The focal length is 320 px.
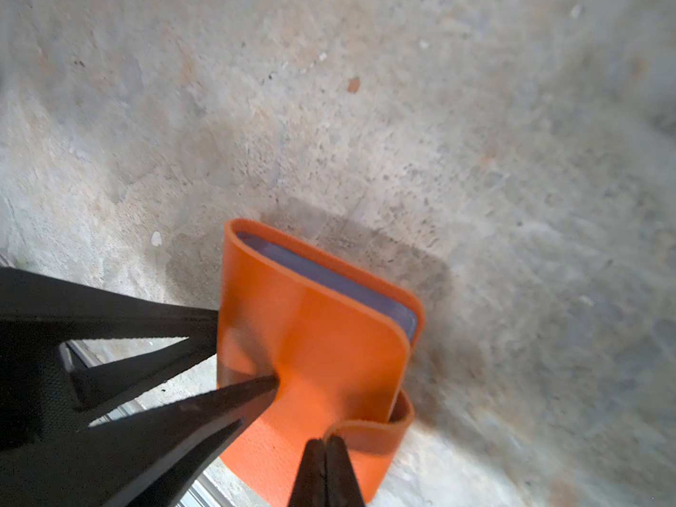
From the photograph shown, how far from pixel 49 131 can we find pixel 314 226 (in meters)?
0.186

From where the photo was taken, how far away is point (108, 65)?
0.140m

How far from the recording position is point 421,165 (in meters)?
0.086

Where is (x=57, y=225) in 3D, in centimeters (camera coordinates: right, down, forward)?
(-19.0, -1.8, 20.7)

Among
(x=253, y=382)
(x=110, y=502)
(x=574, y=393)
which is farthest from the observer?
(x=253, y=382)

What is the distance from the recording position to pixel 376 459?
97 millimetres

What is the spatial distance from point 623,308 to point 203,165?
0.134 m

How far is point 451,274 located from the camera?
89 millimetres

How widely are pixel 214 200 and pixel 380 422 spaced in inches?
3.82

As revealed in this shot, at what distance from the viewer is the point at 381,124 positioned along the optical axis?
0.089 m

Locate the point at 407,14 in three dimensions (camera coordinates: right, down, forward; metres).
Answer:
(0.016, -0.053, 0.080)

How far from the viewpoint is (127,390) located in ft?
0.379

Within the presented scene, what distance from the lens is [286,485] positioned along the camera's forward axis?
0.121m

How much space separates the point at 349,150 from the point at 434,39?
0.031 meters

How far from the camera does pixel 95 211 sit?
17.7 centimetres

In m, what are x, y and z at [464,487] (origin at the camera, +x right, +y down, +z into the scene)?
(0.040, 0.070, 0.101)

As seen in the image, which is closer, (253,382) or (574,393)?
(574,393)

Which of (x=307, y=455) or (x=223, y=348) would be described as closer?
(x=307, y=455)

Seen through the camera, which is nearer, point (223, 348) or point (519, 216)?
point (519, 216)

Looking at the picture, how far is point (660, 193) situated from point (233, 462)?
159 mm

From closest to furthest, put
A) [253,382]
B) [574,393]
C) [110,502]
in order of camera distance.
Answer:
1. [110,502]
2. [574,393]
3. [253,382]

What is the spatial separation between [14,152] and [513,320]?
1.010 feet

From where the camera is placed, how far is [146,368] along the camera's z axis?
121 millimetres
